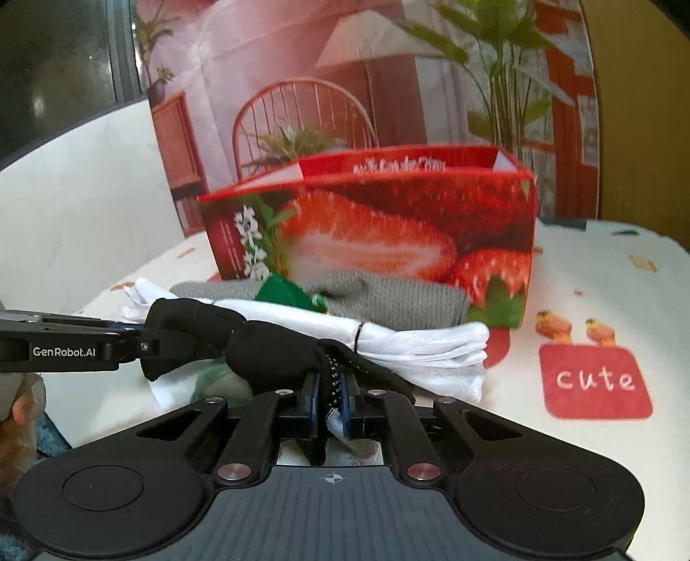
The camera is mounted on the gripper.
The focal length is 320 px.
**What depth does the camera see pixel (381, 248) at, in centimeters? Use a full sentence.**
Along the camera's viewing axis, pixel (381, 248) is 25.3 cm out.

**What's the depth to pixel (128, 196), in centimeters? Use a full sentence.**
The distance between the lens and pixel (128, 196) is 107.9 cm.

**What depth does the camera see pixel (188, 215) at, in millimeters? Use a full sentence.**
Measured from the camera, pixel (188, 215) is 1046 mm away.

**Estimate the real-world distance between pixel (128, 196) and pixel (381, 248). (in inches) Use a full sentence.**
A straight line from pixel (128, 196) to pixel (381, 248) would be 49.7 in long.

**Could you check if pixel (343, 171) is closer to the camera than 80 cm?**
Yes.

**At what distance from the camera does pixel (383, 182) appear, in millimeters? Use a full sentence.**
The distance between the lens and pixel (383, 182) is 223 mm.

